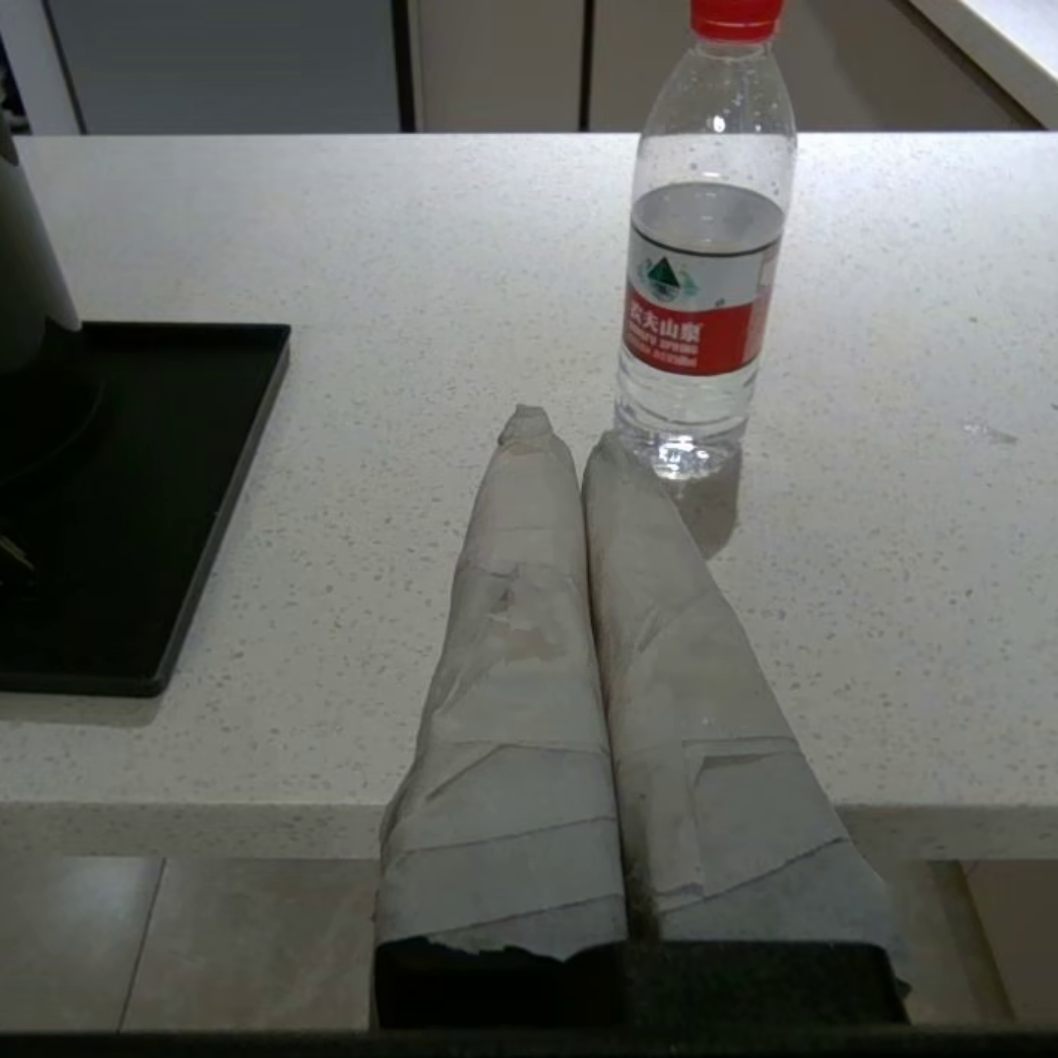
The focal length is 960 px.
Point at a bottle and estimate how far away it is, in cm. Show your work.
Position in the image: (712, 183)
Edges: (632, 231), (778, 244)
Size in pixels = √((778 - 632)² + (244 - 231)²) = 147 px
Real size ≈ 5.7 cm
Depth = focal length × real size / size in pixels = 960 × 5.7 / 147 = 37.2 cm
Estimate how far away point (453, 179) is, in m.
0.665
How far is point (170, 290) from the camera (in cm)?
56.7
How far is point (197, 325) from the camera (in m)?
0.515
